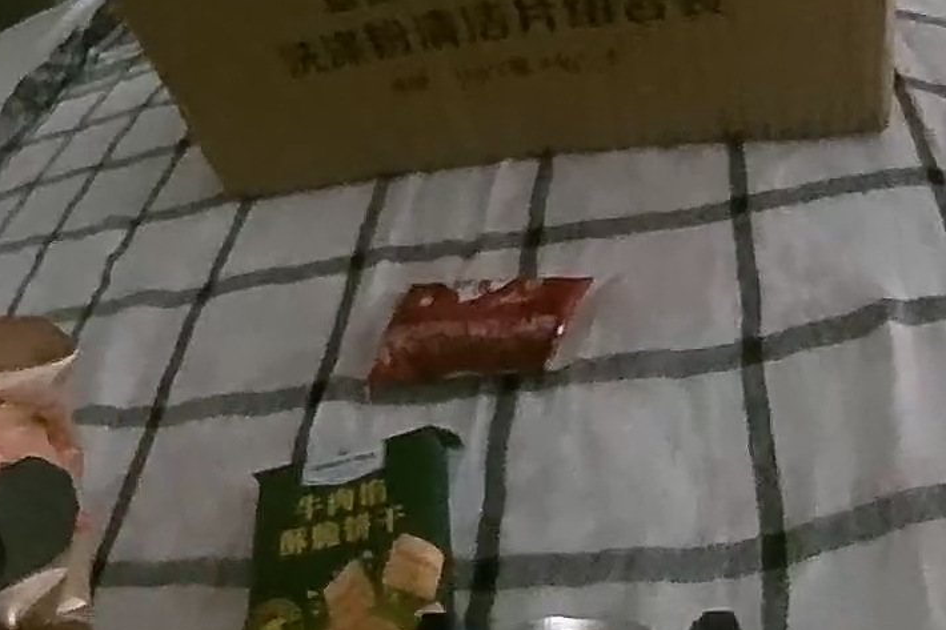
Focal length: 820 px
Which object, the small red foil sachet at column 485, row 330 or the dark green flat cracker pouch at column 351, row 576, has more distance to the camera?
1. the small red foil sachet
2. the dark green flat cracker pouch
1.
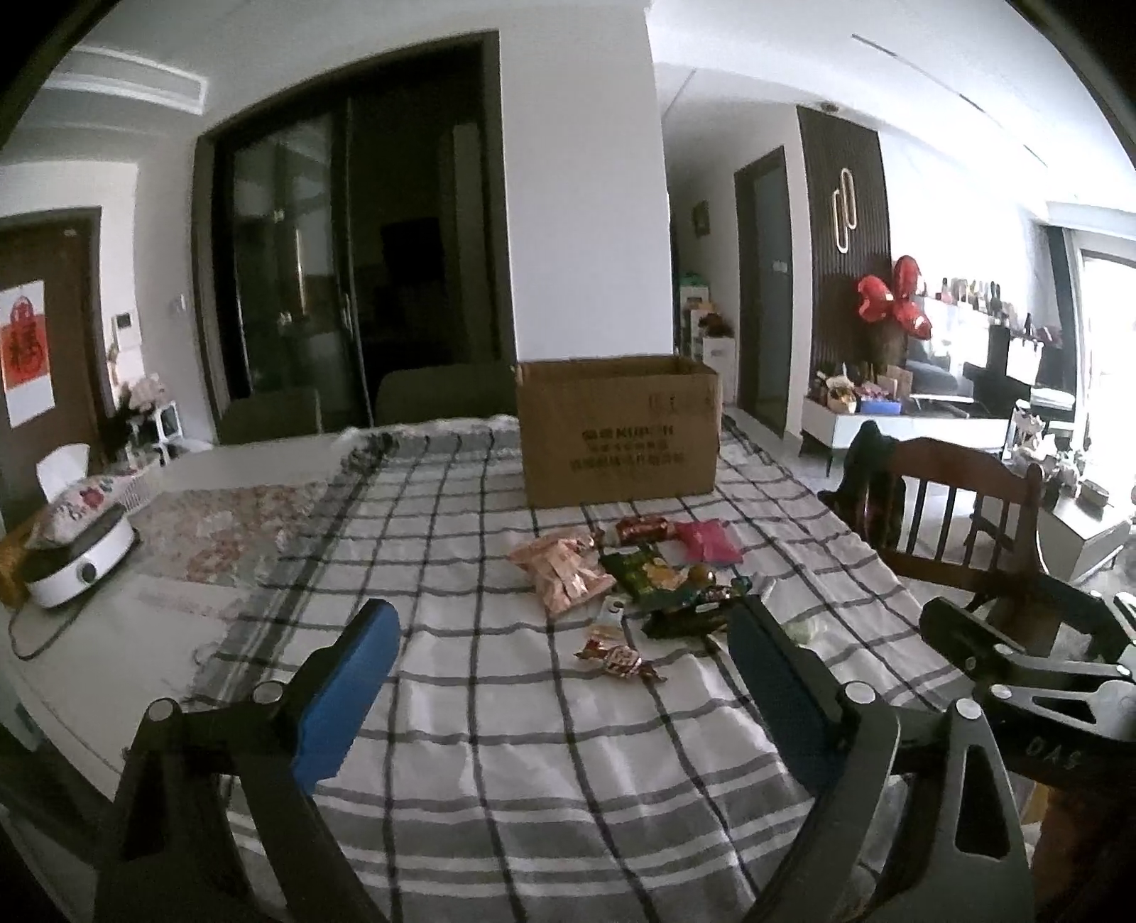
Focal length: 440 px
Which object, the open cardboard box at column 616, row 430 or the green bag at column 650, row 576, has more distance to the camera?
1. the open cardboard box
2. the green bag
1.
